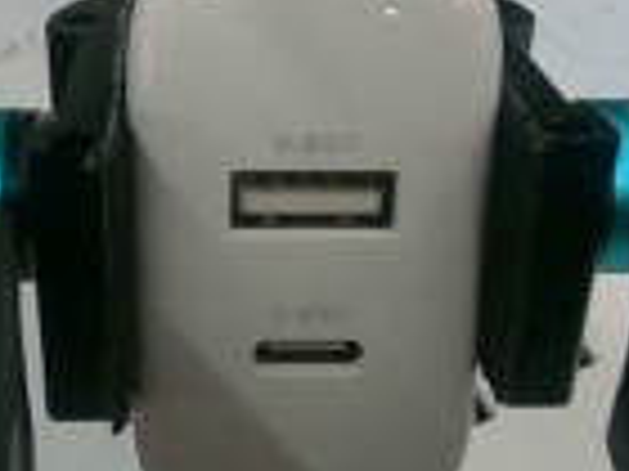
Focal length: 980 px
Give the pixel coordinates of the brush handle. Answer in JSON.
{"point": null}
